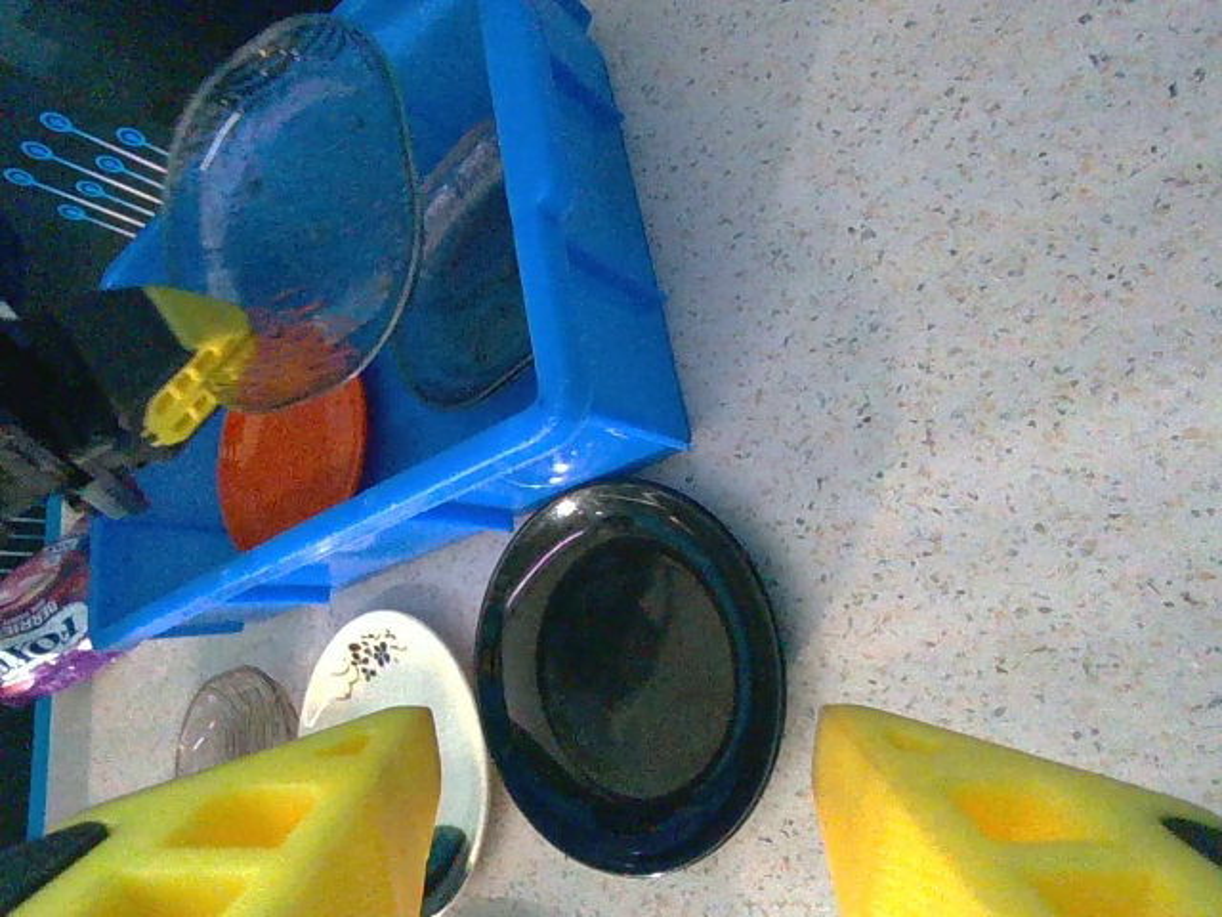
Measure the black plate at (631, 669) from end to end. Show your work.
Real size ≈ 14.6 cm
Edge pixels: (622, 482), (638, 873)
Apparent size = √((638 - 622)² + (873 - 482)²) = 391 px
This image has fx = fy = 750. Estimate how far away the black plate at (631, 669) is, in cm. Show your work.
Distance = focal length · real size / apparent size = 750 · 14.6 / 391 = 28.0 cm
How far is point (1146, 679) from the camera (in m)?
0.206
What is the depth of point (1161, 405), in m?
0.212
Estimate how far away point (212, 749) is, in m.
0.479
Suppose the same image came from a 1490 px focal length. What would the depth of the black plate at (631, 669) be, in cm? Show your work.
Distance = focal length · real size / apparent size = 1490 · 14.6 / 391 = 55.6 cm
